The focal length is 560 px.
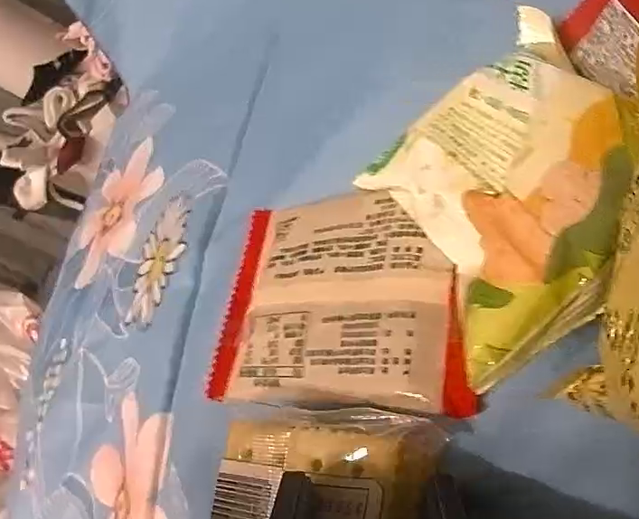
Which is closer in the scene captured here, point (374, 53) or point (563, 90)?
point (563, 90)

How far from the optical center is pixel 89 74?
0.54 metres

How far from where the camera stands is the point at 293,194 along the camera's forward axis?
211mm

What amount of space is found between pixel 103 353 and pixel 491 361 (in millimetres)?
236

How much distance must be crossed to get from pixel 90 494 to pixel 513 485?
21.1 centimetres

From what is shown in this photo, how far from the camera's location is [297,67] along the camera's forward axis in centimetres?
25.9

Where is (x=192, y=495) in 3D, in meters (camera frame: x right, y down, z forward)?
(-0.046, 0.081, 0.180)

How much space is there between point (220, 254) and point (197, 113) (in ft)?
0.42

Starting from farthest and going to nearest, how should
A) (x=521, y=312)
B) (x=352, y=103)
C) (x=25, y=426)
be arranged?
(x=25, y=426) > (x=352, y=103) > (x=521, y=312)

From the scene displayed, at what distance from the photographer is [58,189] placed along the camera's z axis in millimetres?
546

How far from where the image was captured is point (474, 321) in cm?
9.7

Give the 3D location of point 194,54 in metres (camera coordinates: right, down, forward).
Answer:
(-0.092, -0.152, 0.384)

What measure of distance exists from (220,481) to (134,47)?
42.5 cm

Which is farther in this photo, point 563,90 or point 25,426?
point 25,426

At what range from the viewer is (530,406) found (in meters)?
0.11

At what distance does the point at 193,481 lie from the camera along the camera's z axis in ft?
0.60

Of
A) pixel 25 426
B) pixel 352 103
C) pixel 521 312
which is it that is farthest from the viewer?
pixel 25 426

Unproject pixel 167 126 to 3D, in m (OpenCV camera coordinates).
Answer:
(-0.099, -0.089, 0.350)

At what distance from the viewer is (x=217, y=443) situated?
0.593 ft

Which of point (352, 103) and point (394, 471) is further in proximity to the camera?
point (352, 103)

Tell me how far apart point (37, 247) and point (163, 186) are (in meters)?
1.87

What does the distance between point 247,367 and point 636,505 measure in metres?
0.12

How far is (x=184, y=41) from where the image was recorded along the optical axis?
1.364 ft
